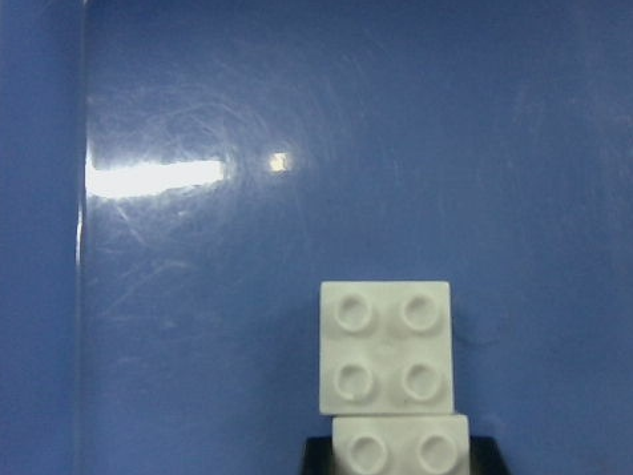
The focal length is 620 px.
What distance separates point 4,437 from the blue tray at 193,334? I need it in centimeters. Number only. 4.9
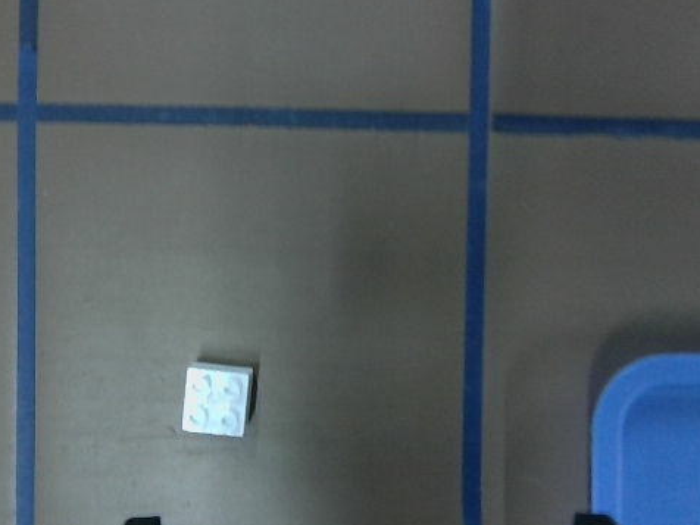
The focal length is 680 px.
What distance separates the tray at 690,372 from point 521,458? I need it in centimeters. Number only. 9.2
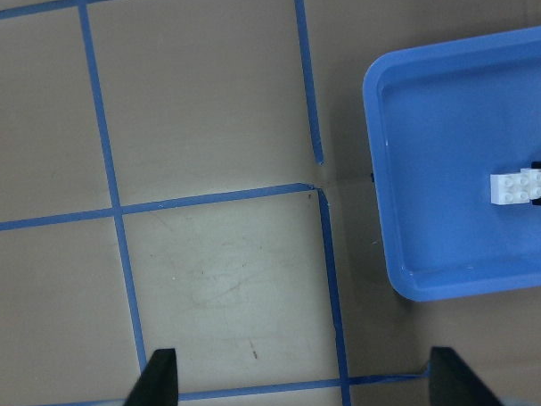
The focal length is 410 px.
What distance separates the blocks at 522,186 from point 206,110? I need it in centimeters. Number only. 35.2
